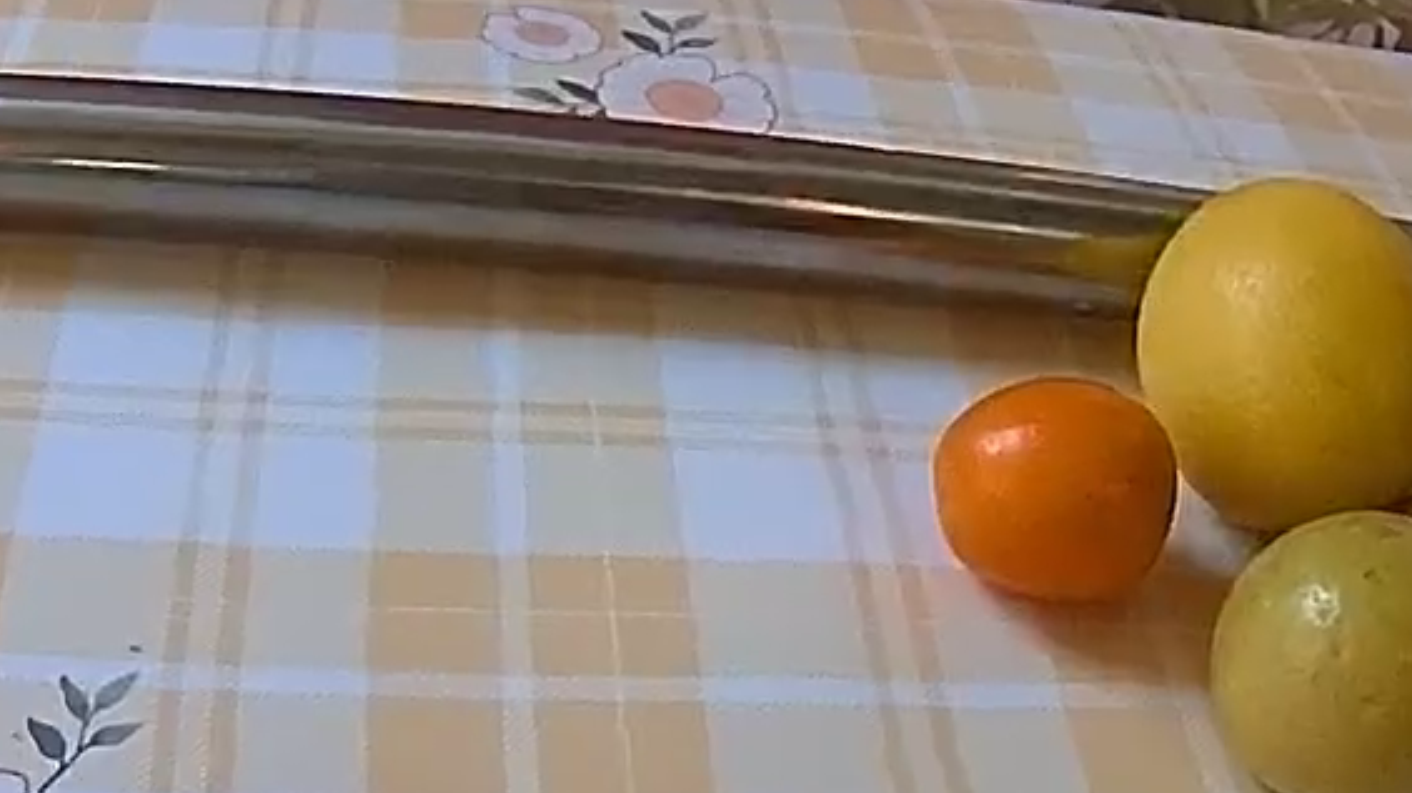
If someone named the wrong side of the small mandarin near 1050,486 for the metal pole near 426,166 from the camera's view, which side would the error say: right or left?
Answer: Right
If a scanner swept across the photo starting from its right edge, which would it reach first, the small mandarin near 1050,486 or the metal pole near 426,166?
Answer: The small mandarin
